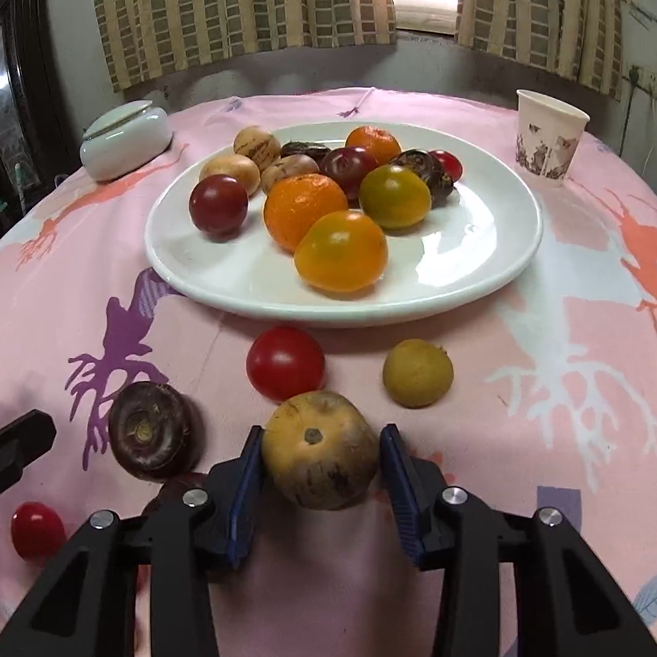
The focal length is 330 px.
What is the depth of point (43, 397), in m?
0.148
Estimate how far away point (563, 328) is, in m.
0.143
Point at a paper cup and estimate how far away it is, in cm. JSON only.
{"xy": [549, 137], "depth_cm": 19.0}
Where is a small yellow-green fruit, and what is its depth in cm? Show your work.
Pixel: (418, 372)
Edge pixels: (385, 360), (449, 389)
Apparent size = √((449 − 385)² + (389 − 360)²) = 70 px
True size ≈ 2.7 cm
Depth = focal length × true size / apparent size = 330 × 2.7 / 70 = 12.7 cm
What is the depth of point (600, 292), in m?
0.152
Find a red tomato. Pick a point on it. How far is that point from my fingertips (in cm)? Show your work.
Where the fingertips would meet: at (329, 442), depth ≈ 12.9 cm
Red tomato: at (285, 363), depth ≈ 12.0 cm
Forward = object depth − fingertip depth = 12.0 − 12.9 = -0.9 cm
Right of the fingertips ≈ -1.6 cm
Down from the fingertips ≈ -3.2 cm
Total distance = √(forward² + right² + down²) = √((-0.9)² + (-1.6)² + (-3.2)²) = 3.7 cm
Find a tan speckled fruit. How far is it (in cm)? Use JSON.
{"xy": [320, 449], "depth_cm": 9.8}
